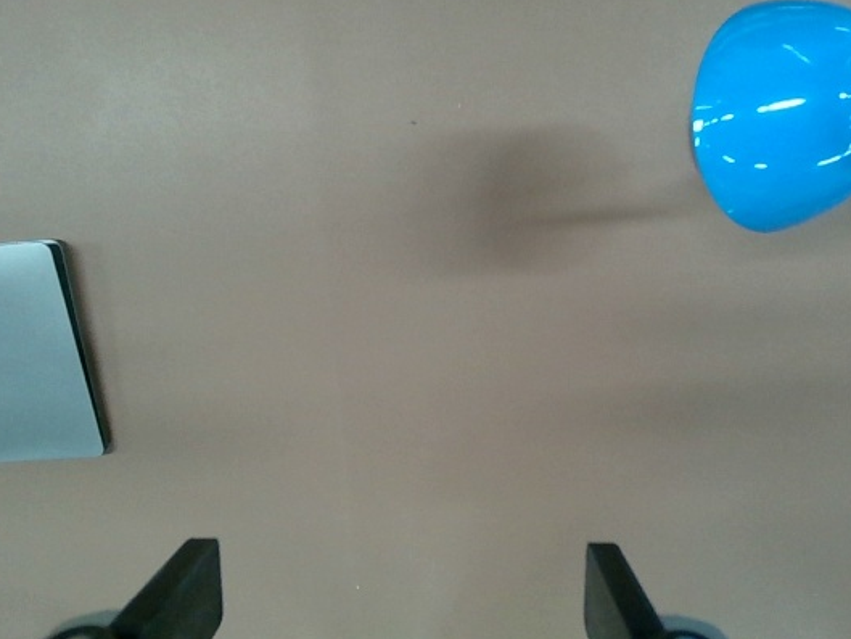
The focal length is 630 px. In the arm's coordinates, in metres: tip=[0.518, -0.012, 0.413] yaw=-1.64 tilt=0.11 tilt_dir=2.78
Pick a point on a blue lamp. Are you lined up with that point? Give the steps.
Blue lamp: pixel (811, 94)
Going straight down, the gripper lands at: (447, 294)
Error right in the image ≈ 0.176 m
Error up in the image ≈ 0.135 m
Image right, in the arm's axes = (cos(yaw), sin(yaw)) = (cos(-1.64), sin(-1.64)) = (-0.069, -0.998)
Image up, in the arm's axes = (-sin(yaw), cos(yaw)) = (0.998, -0.069)
Move = error right × image right + error up × image up = 0.176 × (-0.069, -0.998) + 0.135 × (0.998, -0.069) = (0.123, -0.185) m
Target = tip + move = (0.518, -0.012) + (0.123, -0.185) = (0.641, -0.197) m
Length of the move = √(0.123² + (-0.185)²) = 0.222 m
Lined up (within 0.02 m)? 0.222 ≥ 0.02, so no
